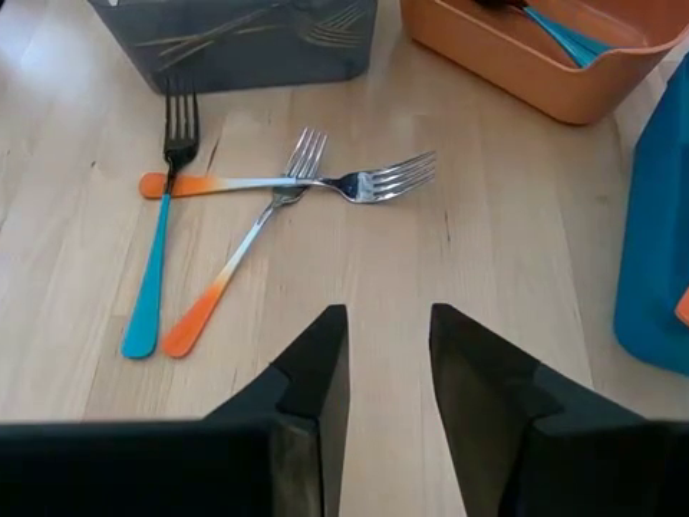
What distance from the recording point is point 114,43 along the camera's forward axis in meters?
0.397

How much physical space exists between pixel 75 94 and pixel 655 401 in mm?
453

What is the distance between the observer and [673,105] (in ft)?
0.885

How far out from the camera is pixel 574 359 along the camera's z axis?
0.261m

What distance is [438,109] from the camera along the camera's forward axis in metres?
0.347

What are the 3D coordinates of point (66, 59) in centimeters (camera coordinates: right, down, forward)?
(-23.5, -16.8, 39.1)

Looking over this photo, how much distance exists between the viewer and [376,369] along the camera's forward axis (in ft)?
0.861

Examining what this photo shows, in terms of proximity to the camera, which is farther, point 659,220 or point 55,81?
point 55,81

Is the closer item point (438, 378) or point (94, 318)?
point (438, 378)

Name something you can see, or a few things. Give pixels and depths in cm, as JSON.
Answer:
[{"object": "counter", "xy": [29, 289], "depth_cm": 29.3}]

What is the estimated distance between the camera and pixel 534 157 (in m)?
0.324

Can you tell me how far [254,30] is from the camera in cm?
32.4

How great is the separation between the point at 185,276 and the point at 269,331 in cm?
6.6

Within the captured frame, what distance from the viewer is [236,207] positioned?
1.033 ft

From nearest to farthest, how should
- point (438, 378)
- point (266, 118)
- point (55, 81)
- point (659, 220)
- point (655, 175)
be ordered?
point (438, 378)
point (659, 220)
point (655, 175)
point (266, 118)
point (55, 81)

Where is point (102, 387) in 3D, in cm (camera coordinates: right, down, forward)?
(-13.8, 7.3, 26.4)

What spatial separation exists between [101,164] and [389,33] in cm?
25.0

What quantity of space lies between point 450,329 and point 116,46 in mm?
420
